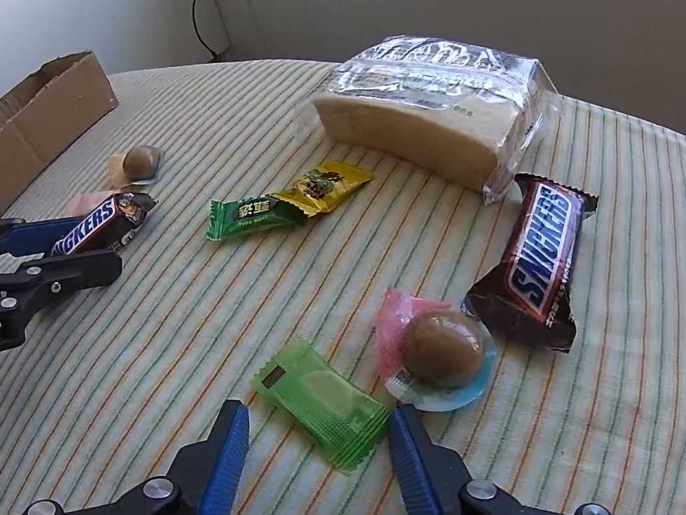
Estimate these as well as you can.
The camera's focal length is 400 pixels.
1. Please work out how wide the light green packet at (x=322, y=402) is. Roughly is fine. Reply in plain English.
About 0.02 m.
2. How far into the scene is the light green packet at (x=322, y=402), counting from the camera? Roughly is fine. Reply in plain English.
Roughly 0.13 m.
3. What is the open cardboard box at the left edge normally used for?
A cardboard box is normally used for storing or carrying things.
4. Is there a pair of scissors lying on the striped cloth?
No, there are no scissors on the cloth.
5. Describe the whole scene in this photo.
Several wrapped snacks are spread over a striped cloth, including two Snickers bars, small green and yellow packets, two round brown items in packaging, and a pale block in clear plastic wrap. Dark gripper jaws reach in from the bottom and from the left. A brown cardboard box stands at the left edge, with plain walls behind.
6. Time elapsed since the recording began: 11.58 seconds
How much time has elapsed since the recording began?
11.58 seconds have elapsed since the recording began.
